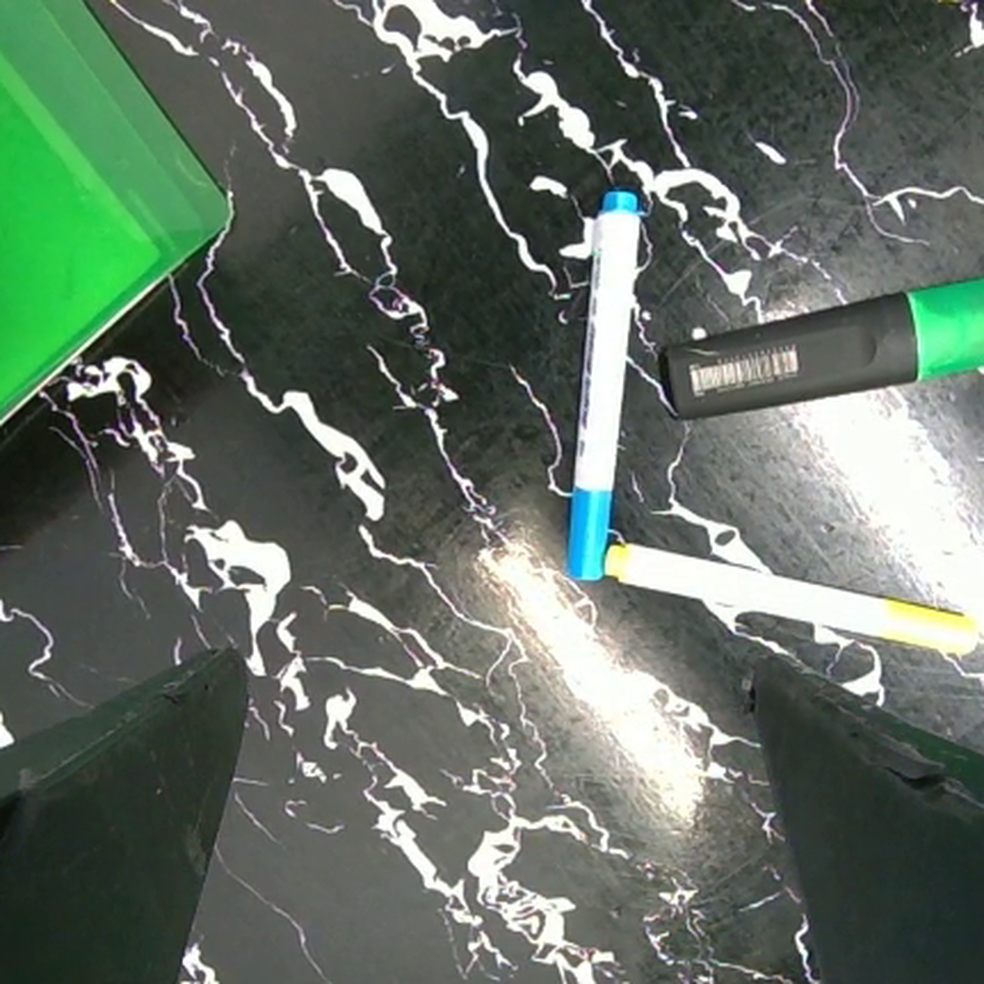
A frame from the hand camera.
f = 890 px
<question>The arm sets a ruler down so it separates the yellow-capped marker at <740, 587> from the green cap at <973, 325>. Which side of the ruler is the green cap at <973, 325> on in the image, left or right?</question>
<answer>Right</answer>
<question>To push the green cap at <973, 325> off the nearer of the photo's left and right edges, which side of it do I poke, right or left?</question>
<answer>Left</answer>
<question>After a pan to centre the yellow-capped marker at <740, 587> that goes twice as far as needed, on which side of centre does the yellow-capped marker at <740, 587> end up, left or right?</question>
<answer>Left</answer>
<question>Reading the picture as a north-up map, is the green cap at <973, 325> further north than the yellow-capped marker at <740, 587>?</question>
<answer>Yes</answer>
